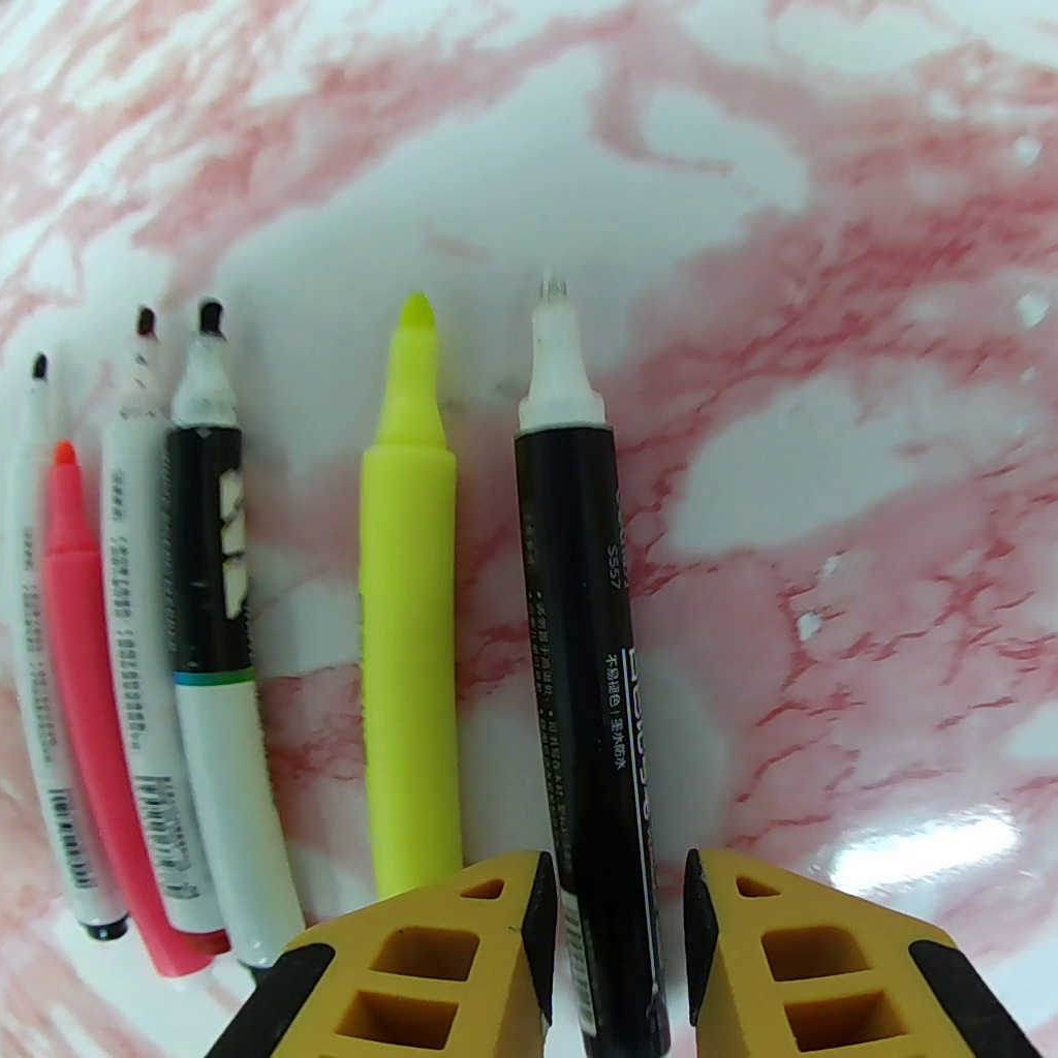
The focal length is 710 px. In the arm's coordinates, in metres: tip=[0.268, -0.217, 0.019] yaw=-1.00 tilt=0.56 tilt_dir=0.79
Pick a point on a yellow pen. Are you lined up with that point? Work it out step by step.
Yellow pen: pixel (408, 479)
Where the gripper would land: (579, 854)
Gap right in the picture: about -0.025 m
Gap up in the picture: about 0.054 m
Picture right, in the arm's axes = (cos(yaw), sin(yaw)) = (cos(-1.00), sin(-1.00)) = (0.540, -0.841)
Picture up, in the arm's axes = (-sin(yaw), cos(yaw)) = (0.841, 0.540)
Move = gap right * picture right + gap up * picture up = -0.025 * (0.540, -0.841) + 0.054 * (0.841, 0.540) = (0.032, 0.050) m
Target = tip + move = (0.268, -0.217) + (0.032, 0.050) = (0.300, -0.167) m
Length of the move = sqrt(0.032^2 + 0.050^2) = 0.059 m
Lined up (within 0.02 m)? 0.059 >= 0.02, so no
